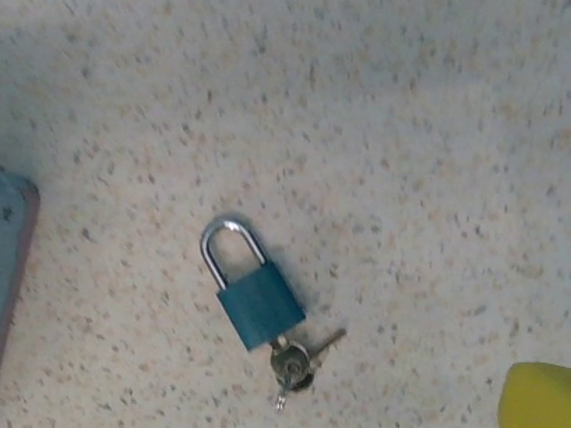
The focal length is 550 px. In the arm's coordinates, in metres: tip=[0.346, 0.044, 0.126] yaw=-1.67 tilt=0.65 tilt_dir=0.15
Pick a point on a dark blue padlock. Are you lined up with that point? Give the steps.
Dark blue padlock: at (261, 306)
Going straight down, the gripper lands at: (279, 335)
Error right in the picture ≈ -0.006 m
Error up in the picture ≈ 0.010 m
Picture right, in the arm's axes = (cos(yaw), sin(yaw)) = (cos(-1.67), sin(-1.67)) = (-0.099, -0.995)
Picture up, in the arm's axes = (-sin(yaw), cos(yaw)) = (0.995, -0.099)
Move = error right × picture right + error up × picture up = -0.006 × (-0.099, -0.995) + 0.010 × (0.995, -0.099) = (0.011, 0.005) m
Goal = tip + move = (0.346, 0.044) + (0.011, 0.005) = (0.357, 0.049) m
Length of the move = √(0.011² + 0.005²) = 0.012 m
Lined up (within 0.02 m)? 0.012 < 0.02, so yes
